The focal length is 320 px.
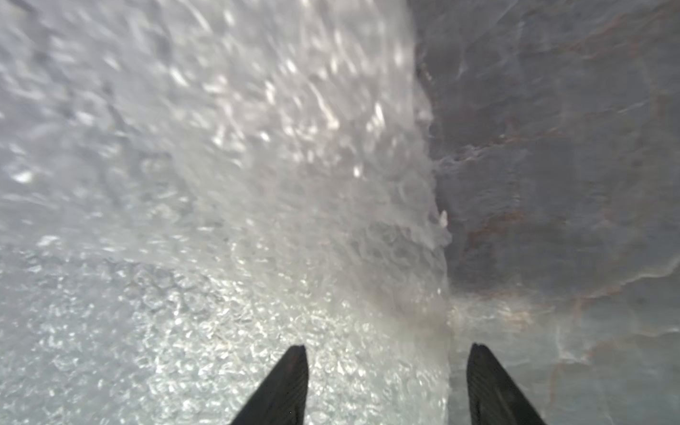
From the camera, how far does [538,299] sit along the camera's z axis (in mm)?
116

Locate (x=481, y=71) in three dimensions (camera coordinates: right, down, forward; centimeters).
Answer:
(5.0, -4.6, 10.4)

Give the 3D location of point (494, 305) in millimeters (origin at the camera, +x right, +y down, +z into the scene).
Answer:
(61, 34, 121)

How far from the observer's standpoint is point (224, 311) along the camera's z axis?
0.161 m

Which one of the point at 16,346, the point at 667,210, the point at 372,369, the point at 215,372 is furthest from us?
the point at 16,346

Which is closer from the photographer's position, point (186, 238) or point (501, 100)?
point (501, 100)

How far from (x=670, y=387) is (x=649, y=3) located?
12.7 centimetres

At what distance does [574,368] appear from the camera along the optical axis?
0.117 meters

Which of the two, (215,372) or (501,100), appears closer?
(501,100)

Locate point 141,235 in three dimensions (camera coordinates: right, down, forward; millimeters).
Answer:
(-90, 9, 164)

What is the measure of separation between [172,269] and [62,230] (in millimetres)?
60

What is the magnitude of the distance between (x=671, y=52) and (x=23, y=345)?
0.319 meters

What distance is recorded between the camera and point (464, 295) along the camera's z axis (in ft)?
0.408

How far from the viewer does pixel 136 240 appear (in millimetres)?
165

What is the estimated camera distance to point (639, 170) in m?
0.095

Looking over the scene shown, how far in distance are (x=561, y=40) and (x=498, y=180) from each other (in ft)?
0.158

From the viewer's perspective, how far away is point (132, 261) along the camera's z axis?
0.555 feet

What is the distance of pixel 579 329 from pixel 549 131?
71 millimetres

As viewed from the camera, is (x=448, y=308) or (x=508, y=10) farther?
(x=448, y=308)

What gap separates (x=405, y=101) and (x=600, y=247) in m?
0.086

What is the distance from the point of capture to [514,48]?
0.099 meters

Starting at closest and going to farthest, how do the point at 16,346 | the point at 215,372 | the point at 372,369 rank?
the point at 372,369 < the point at 215,372 < the point at 16,346

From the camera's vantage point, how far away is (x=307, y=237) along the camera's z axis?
14.0 centimetres
